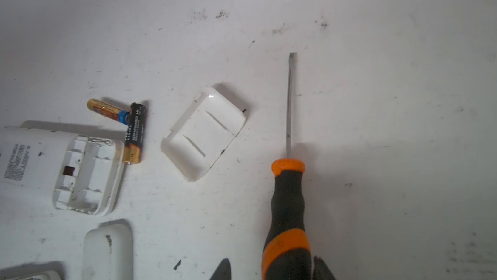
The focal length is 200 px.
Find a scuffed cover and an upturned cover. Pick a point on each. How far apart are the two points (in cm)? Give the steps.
Scuffed cover: at (106, 269), depth ≈ 12.9 cm
Upturned cover: at (203, 133), depth ≈ 14.3 cm
Gap across the image ≈ 10.1 cm
Depth gap = 14.3 − 12.9 = 1.4 cm
Total distance = √(gap across the image² + depth gap²) = √(10.1² + 1.4²) = 10.2 cm
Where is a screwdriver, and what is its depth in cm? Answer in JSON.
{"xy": [287, 226], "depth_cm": 10.4}
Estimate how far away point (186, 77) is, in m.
0.160
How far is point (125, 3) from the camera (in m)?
0.194
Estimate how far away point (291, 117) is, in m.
0.135
